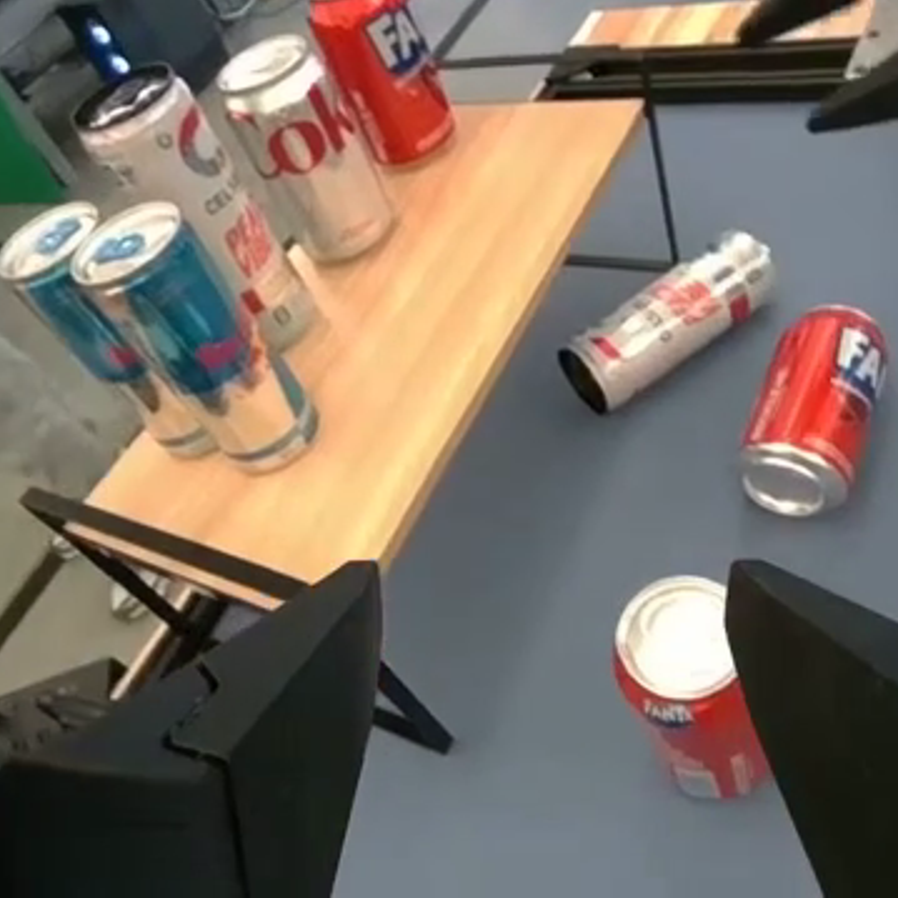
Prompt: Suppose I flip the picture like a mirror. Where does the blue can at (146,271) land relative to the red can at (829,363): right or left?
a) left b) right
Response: b

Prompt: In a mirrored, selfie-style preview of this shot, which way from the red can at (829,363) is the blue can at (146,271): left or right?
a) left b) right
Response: b

